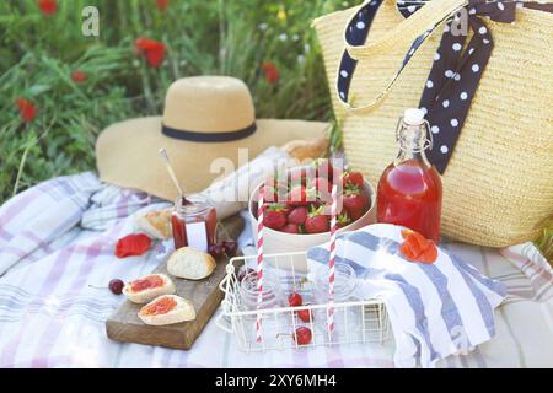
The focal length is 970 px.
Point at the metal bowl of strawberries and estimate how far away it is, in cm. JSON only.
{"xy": [310, 208], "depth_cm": 141.6}
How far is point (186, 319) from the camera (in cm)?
128.4
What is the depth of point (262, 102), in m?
2.03
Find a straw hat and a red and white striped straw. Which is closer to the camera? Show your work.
Straw hat: at (192, 135), depth ≈ 174.6 cm
Red and white striped straw: at (259, 262), depth ≈ 124.8 cm
Compare the depths: 124.8 < 174.6
Answer: red and white striped straw
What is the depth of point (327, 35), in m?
1.59
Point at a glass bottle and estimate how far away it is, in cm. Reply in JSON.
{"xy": [412, 181], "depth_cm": 135.0}
